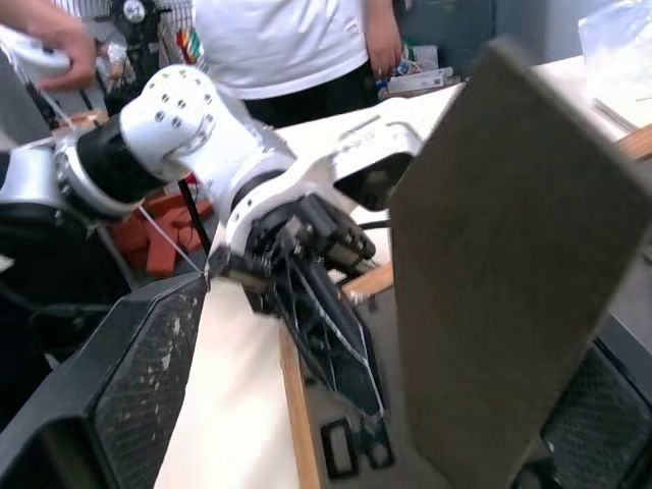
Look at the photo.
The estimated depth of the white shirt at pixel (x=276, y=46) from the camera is 834 mm.
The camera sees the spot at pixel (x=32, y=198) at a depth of 263 mm.
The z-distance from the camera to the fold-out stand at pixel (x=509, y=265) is 66 mm.
